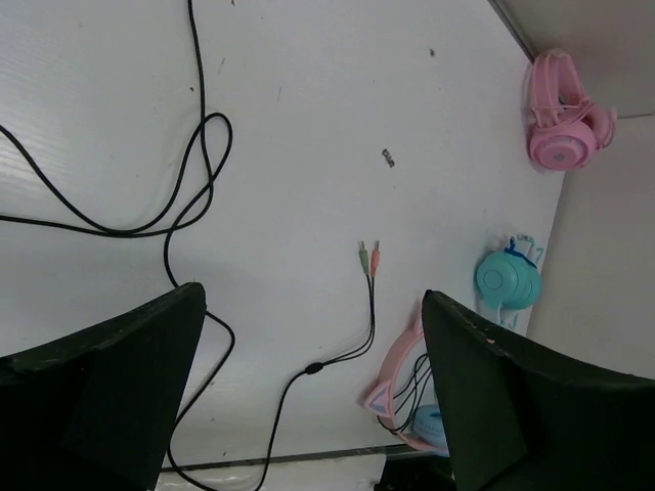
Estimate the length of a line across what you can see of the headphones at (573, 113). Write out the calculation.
Actual span ≈ 19.1 cm
Endpoints: (572, 169), (574, 66)
Span in pixels = sqrt((574 - 572)^2 + (169 - 66)^2) = 103 px
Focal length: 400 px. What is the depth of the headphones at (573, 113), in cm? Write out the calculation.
Depth = focal length * actual span / span in pixels = 400 * 19.1 / 103 = 74.2 cm
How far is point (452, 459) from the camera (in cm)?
11.3
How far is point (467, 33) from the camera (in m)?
0.593
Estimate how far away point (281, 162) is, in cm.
41.5
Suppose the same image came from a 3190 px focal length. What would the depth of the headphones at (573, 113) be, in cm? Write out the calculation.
Depth = focal length * actual span / span in pixels = 3190 * 19.1 / 103 = 591.5 cm
